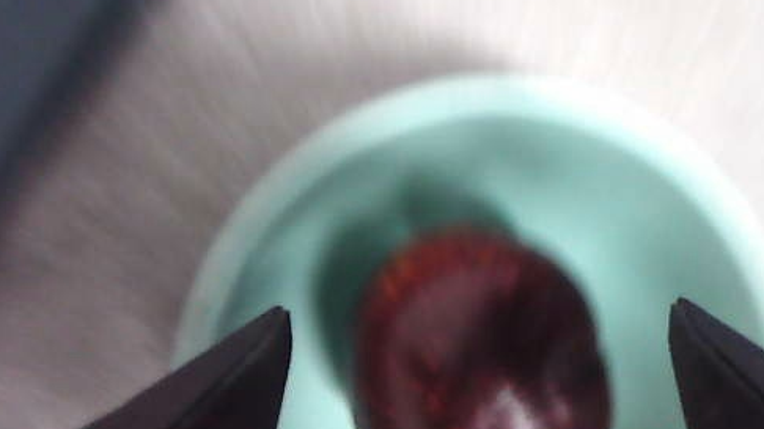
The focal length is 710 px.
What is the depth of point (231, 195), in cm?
19.7
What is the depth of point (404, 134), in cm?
15.5
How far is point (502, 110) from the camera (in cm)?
15.1
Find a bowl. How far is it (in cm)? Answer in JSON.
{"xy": [546, 159], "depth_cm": 17.1}
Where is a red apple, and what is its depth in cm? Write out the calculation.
Position in the image: (483, 401)
Endpoints: (352, 374), (606, 374)
Apparent size = 606 - 352 = 254 px
Actual size ≈ 5.5 cm
Depth = focal length · actual size / apparent size = 710 · 5.5 / 254 = 15.4 cm
